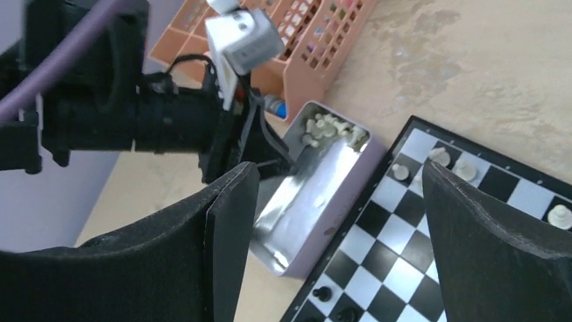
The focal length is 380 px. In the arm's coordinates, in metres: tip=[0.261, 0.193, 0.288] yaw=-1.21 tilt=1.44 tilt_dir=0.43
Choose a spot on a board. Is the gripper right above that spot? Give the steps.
Board: at (376, 268)
Where the gripper would land: (479, 275)
Gap right in the image ≈ -0.099 m
Gap up in the image ≈ 0.013 m
Image right, in the arm's axes = (cos(yaw), sin(yaw)) = (cos(-1.21), sin(-1.21)) = (0.353, -0.936)
Image up, in the arm's axes = (-sin(yaw), cos(yaw)) = (0.936, 0.353)
Move = gap right * image right + gap up * image up = -0.099 * (0.353, -0.936) + 0.013 * (0.936, 0.353) = (-0.023, 0.097) m
New position = tip + move = (0.261, 0.193) + (-0.023, 0.097) = (0.238, 0.290) m
Distance to move = sqrt((-0.023)^2 + 0.097^2) = 0.100 m
Lined up (within 0.02 m)? 0.100 >= 0.02, so no
